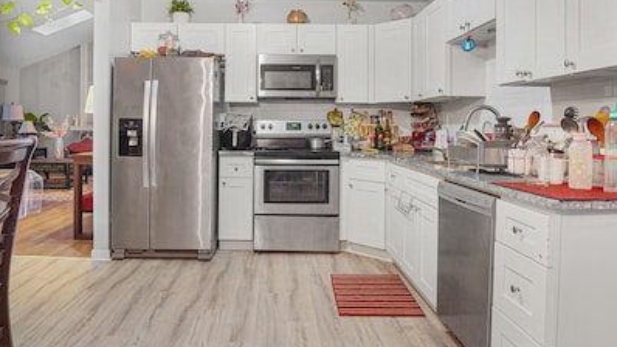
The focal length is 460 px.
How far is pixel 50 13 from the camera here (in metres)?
7.03

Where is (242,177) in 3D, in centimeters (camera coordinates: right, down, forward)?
(-58, 3, 400)

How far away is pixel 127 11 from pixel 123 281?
2.42 metres

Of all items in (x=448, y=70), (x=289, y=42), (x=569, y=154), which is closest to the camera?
(x=569, y=154)

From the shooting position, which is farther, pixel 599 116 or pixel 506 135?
pixel 506 135

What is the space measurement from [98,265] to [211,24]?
2318 mm

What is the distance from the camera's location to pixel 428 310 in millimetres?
2921

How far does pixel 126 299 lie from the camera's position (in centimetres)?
295

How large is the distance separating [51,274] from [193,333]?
5.03 feet

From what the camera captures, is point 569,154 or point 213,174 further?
point 213,174

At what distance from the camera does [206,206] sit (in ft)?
12.4

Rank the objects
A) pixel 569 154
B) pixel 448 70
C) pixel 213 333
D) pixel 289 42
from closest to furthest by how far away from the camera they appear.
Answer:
pixel 569 154 → pixel 213 333 → pixel 448 70 → pixel 289 42

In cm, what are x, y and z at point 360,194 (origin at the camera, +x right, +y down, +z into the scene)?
(43, 17, 395)

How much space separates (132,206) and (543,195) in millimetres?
3085

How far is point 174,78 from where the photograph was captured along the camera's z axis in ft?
12.0

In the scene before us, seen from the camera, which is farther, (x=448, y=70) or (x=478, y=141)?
(x=448, y=70)

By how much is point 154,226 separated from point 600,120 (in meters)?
3.15

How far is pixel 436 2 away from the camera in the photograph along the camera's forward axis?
3531 mm

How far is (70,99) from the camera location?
887 centimetres

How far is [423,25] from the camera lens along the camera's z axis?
3.82 m

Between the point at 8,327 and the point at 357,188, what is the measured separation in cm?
275

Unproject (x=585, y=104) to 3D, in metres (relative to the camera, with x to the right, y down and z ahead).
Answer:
(1.38, -0.35, 2.37)

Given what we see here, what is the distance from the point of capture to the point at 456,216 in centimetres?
238
